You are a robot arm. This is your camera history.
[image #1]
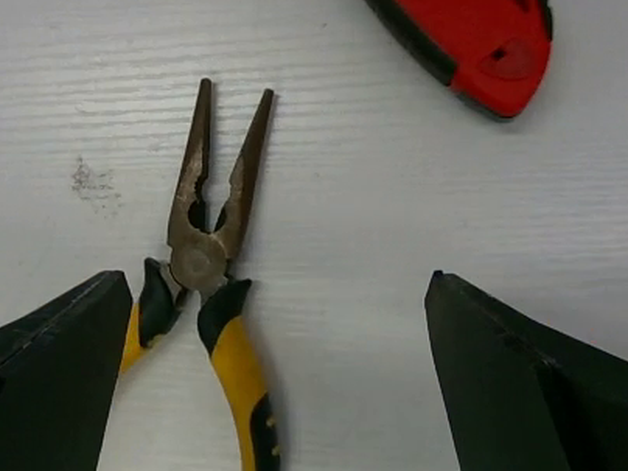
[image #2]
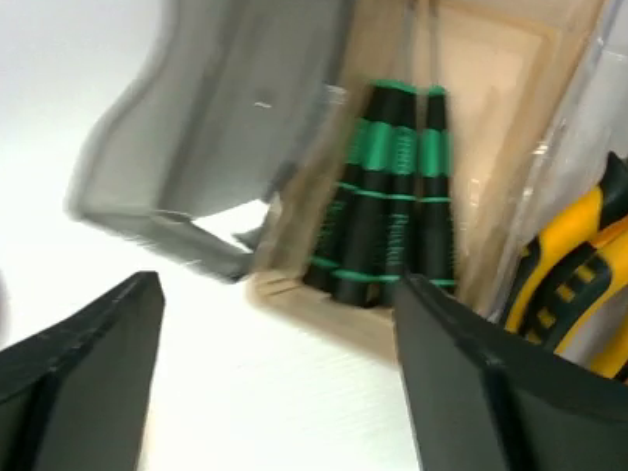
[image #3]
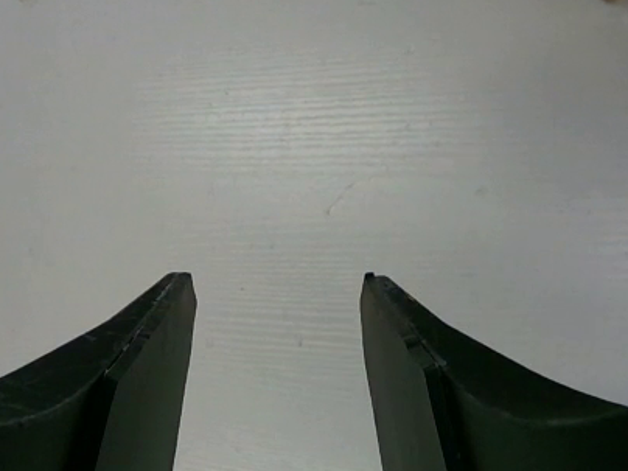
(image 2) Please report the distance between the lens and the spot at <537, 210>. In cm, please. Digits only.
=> 26.2
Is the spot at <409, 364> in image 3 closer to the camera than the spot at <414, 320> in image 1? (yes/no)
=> Yes
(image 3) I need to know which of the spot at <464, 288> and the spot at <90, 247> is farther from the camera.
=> spot at <90, 247>
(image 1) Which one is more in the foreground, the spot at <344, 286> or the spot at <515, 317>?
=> spot at <515, 317>
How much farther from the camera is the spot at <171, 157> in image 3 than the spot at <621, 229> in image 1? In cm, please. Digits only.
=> 15.5
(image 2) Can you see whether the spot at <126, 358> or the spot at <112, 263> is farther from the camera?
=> spot at <112, 263>
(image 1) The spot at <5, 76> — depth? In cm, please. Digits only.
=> 20.8
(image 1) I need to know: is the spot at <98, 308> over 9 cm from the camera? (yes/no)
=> Yes
